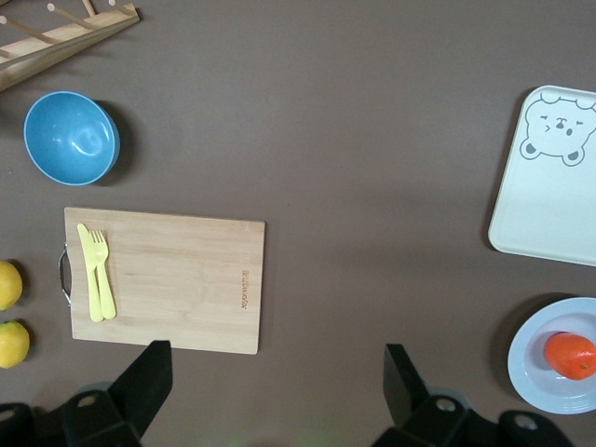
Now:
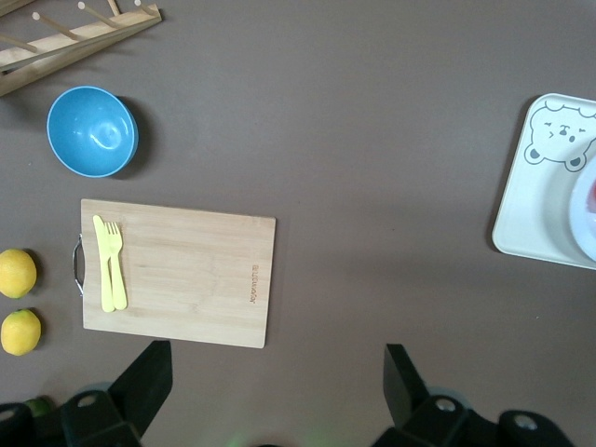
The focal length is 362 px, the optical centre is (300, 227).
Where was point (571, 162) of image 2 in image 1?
[569, 156]
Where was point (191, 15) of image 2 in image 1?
[169, 13]
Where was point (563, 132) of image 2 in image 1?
[560, 125]
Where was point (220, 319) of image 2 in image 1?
[211, 326]
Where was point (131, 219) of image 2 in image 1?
[117, 226]
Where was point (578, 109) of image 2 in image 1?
[575, 101]
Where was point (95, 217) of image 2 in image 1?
[79, 225]
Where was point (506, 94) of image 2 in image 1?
[499, 87]
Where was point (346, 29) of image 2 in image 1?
[332, 23]
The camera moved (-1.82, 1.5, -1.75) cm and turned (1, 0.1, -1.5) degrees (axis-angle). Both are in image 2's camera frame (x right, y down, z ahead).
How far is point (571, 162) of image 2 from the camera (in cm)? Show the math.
In image 1: (569, 156)
Lens distortion: small
Without the rotation = (569, 156) rotated by (-1, -0.1, 1.5) degrees = (569, 170)
Shift in y = 170 − 162 = 8 px, too small to triangulate
Depth ≈ 59.2 cm
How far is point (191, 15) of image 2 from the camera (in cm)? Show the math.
In image 1: (169, 13)
Lens distortion: small
Without the rotation = (169, 13) rotated by (-1, -0.1, 1.5) degrees = (175, 18)
Shift in x = 175 − 191 = -16 px
Pixels from centre = 175 − 300 = -125 px
Depth = (focal length × move right − pixels from centre × move ahead) / shift = (362 × (-1.82) − (-125) × (-1.75)) / (-16) = (-658.84 − 218.75) / (-16) = -877.59 / (-16) = 54.8 cm
